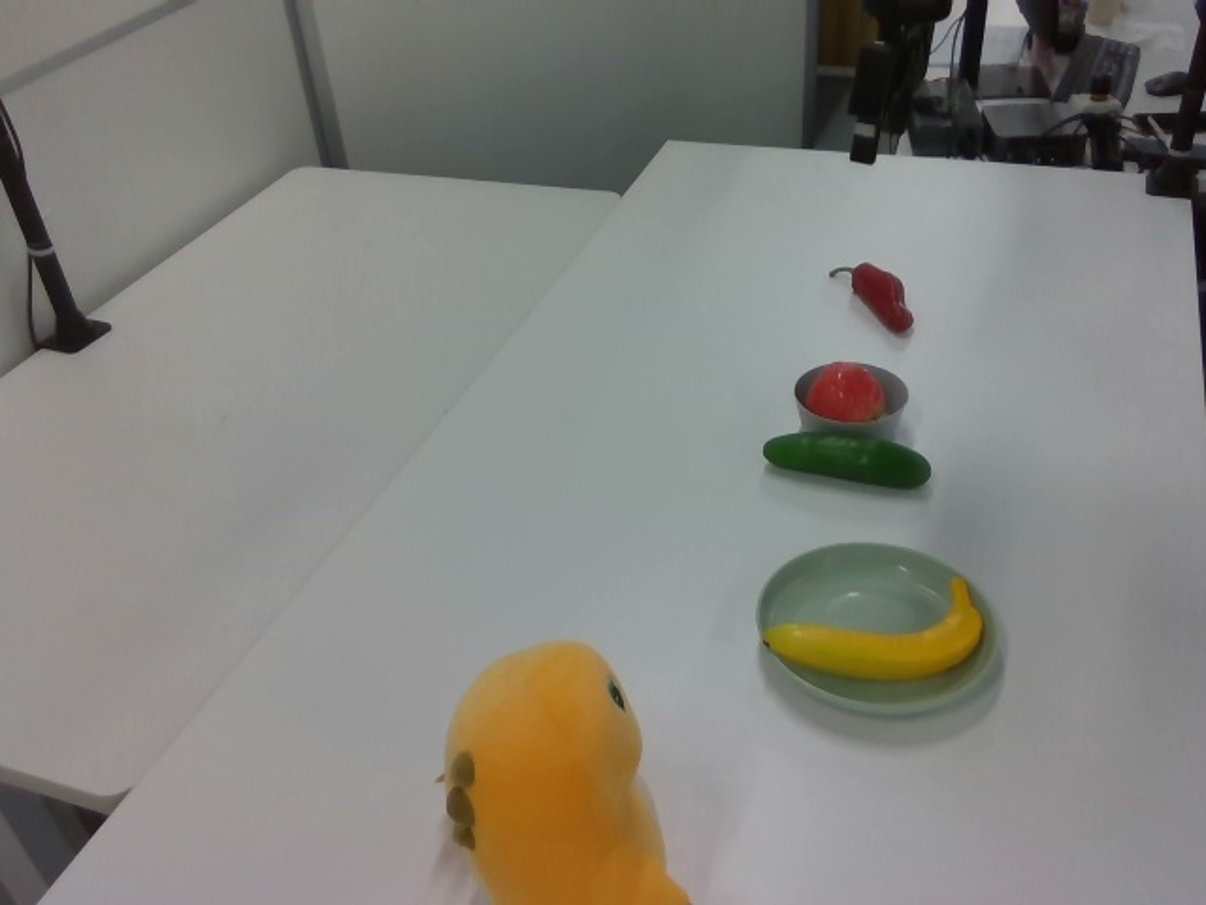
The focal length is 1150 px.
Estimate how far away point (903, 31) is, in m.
0.943
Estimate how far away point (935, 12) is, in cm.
93.0
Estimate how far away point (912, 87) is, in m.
1.030
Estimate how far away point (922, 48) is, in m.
0.977
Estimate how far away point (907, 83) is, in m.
1.033
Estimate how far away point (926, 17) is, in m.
0.930
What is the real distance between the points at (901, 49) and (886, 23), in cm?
2.6
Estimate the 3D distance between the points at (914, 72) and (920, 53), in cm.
2.8
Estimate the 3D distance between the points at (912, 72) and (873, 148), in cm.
8.9
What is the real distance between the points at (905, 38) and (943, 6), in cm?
3.7
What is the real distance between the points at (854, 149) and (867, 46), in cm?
8.9
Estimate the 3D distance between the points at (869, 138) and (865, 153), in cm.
1.3
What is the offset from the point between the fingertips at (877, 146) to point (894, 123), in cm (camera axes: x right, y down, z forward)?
2.2, -2.8, 2.7
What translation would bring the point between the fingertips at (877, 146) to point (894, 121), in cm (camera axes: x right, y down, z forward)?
2.2, -2.9, 2.6
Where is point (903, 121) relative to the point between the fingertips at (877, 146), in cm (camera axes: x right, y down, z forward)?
2.9, -2.8, 2.2
